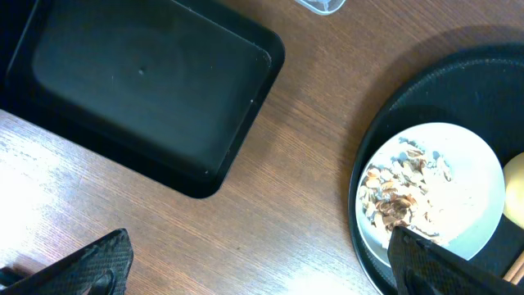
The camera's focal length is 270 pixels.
1. Is the claw left of the bowl at pixel (444, 139)?
[A] No
[B] Yes
B
2. Is the gripper located right or left of the black tray at pixel (464, 93) in the camera view?
[A] left
[B] right
A
3. Determine whether the black tray at pixel (464, 93) is down or up from the bowl at pixel (444, 139) in the image.
[A] down
[B] up
B
